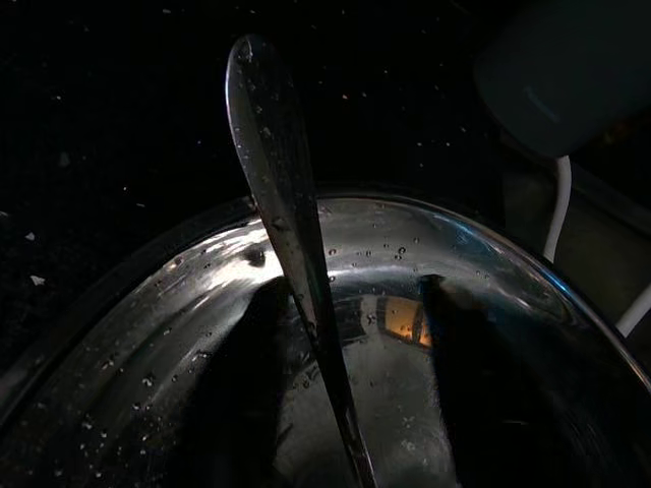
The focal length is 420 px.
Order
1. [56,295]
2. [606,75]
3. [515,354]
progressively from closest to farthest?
1. [515,354]
2. [56,295]
3. [606,75]

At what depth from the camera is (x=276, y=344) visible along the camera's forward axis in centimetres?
8.6

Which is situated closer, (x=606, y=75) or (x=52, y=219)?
(x=52, y=219)

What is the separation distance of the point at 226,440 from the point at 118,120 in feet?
0.542

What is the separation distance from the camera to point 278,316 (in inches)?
3.46

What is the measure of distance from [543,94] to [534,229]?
4.21 inches

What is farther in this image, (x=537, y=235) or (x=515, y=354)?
(x=537, y=235)

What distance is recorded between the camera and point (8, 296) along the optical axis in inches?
5.50

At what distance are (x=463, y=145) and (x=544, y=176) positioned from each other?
3.88 inches

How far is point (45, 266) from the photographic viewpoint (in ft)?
0.486

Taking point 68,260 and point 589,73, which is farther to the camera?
point 589,73

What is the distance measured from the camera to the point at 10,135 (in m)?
0.164

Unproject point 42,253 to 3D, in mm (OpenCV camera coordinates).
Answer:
(-104, 5, 150)

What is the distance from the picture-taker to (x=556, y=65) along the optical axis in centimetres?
28.3

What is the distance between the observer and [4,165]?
0.158 m

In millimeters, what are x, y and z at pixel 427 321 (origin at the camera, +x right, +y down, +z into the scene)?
(24, 19, 99)

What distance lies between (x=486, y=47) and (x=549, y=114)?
0.315ft

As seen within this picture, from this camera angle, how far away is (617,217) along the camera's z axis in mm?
378

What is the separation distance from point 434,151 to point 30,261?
23.2cm

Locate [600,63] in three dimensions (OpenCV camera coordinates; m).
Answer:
(0.175, -0.114, 0.261)

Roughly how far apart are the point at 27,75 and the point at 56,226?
0.074m

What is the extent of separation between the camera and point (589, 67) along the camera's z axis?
0.267 m

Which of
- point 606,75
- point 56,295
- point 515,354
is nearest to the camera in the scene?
point 515,354
